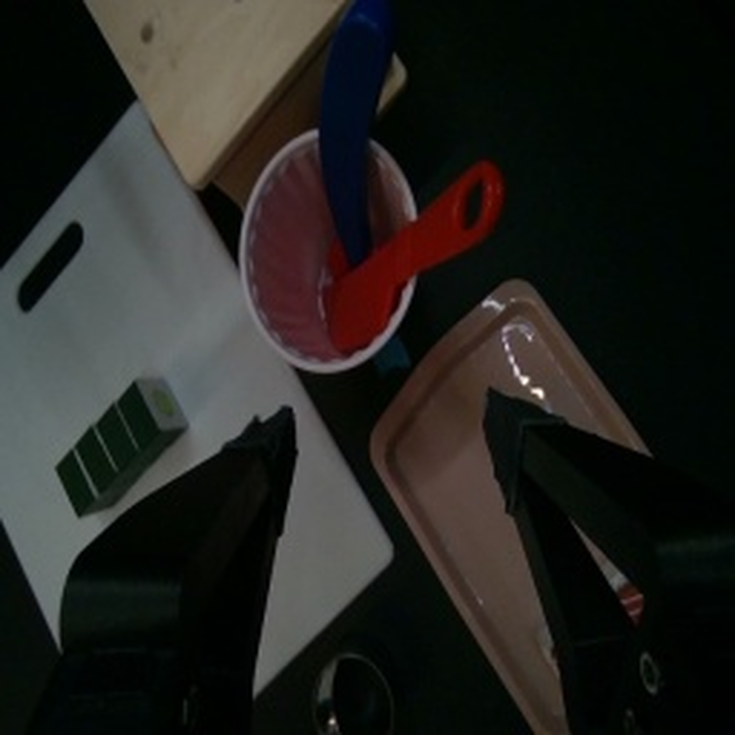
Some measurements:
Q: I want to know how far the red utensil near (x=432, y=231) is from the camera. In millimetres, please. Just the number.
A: 208
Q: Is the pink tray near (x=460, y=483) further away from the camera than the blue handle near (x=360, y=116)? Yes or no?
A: Yes
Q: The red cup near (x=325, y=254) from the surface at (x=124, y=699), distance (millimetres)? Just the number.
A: 279
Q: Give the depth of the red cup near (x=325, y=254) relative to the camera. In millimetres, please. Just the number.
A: 327
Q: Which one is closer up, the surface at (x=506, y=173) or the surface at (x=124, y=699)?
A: surface at (x=124, y=699)
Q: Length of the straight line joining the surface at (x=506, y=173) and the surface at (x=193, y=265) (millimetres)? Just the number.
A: 256
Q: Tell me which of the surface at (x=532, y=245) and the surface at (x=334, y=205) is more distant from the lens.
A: surface at (x=532, y=245)
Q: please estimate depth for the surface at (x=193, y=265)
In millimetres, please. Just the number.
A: 374
